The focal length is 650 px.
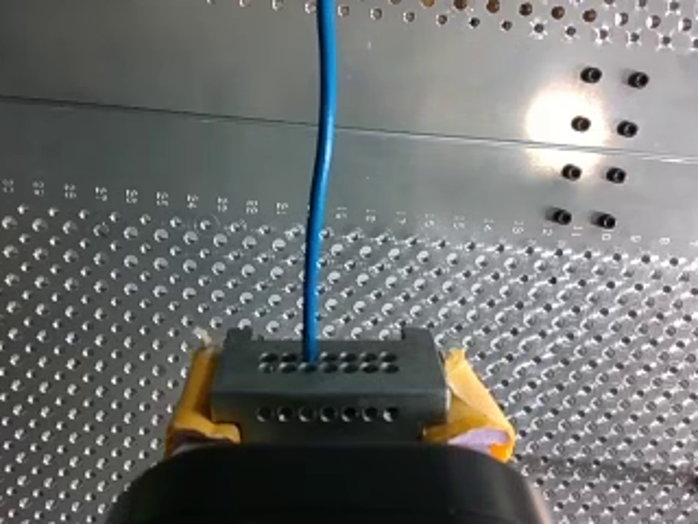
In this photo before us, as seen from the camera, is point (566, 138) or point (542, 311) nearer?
point (566, 138)

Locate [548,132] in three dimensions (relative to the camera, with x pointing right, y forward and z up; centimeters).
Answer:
(12.8, 43.4, 8.3)

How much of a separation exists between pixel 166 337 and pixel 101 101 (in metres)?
0.16

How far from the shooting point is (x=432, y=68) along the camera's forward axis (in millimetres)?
419

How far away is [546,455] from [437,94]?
0.28 meters

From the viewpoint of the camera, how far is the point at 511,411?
0.49 metres

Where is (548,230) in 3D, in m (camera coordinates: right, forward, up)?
(0.134, 0.452, 0.021)

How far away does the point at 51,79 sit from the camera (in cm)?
40.8

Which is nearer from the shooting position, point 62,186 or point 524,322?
point 62,186

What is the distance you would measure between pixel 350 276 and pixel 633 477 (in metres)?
0.27

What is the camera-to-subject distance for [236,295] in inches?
17.85

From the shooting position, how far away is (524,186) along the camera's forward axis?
443 millimetres

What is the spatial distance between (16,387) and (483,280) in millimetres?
343

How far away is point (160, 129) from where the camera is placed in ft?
1.38

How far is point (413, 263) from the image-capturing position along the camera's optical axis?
45.4cm

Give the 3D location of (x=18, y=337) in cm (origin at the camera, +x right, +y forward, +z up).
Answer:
(-23.3, 45.3, -5.3)

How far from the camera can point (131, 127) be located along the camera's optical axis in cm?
41.8

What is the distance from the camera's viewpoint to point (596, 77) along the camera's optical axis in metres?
0.42

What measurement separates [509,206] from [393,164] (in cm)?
8.3
